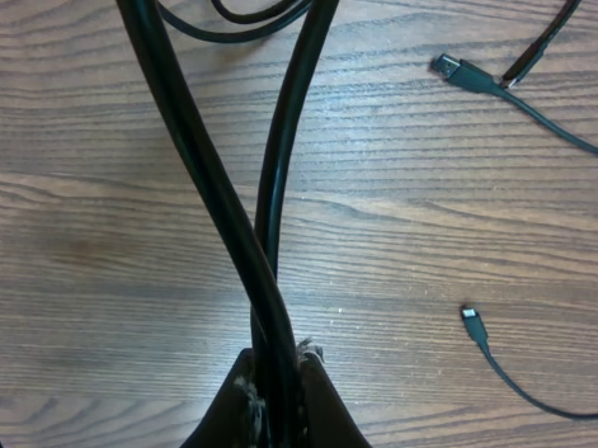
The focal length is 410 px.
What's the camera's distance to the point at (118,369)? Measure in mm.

292 millimeters.

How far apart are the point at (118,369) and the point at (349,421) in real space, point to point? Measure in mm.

278 millimeters.

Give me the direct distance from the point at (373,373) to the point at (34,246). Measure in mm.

257 millimeters.

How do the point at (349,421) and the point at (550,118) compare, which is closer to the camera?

The point at (349,421).

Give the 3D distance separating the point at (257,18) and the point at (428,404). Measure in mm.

308 millimeters.

